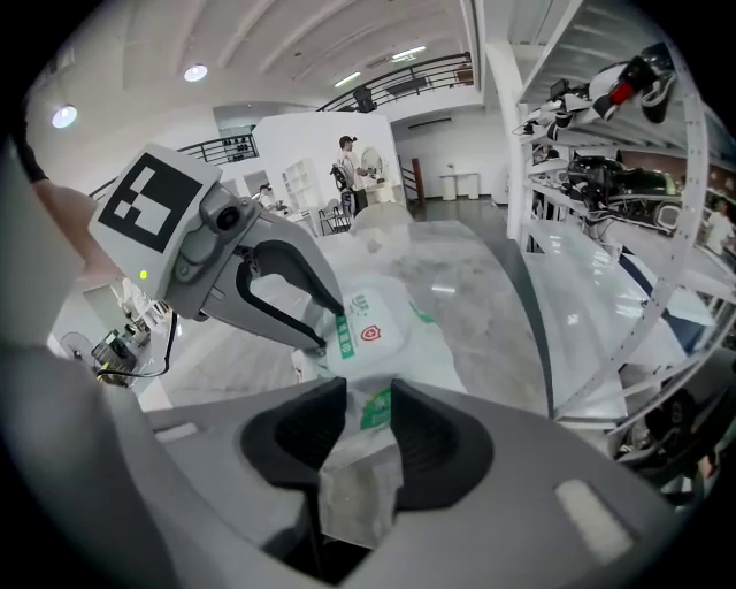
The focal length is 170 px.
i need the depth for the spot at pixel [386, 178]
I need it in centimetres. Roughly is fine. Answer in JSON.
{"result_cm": 298}

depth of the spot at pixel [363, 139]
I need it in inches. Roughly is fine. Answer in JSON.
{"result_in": 106}

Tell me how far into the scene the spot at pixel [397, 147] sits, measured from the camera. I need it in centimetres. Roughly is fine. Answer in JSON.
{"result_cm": 437}

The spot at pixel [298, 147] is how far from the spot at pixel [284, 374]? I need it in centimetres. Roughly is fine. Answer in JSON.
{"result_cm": 493}

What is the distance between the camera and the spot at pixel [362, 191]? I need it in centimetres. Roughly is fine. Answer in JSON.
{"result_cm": 261}

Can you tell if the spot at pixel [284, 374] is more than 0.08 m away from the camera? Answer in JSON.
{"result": true}

